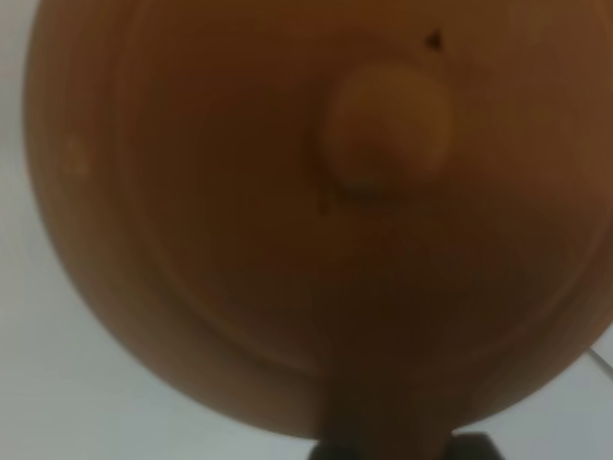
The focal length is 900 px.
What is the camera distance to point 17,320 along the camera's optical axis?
0.779 ft

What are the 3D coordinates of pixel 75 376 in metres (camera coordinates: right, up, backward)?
(-0.067, -0.043, -0.267)

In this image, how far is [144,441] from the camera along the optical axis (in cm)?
31.1

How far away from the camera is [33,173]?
0.681 feet

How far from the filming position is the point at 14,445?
0.886ft

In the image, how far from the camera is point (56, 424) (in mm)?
276

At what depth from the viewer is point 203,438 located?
0.34m

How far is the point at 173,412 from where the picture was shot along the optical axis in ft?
1.02

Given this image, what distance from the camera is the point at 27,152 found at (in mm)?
204

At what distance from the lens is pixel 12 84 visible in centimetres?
19.1
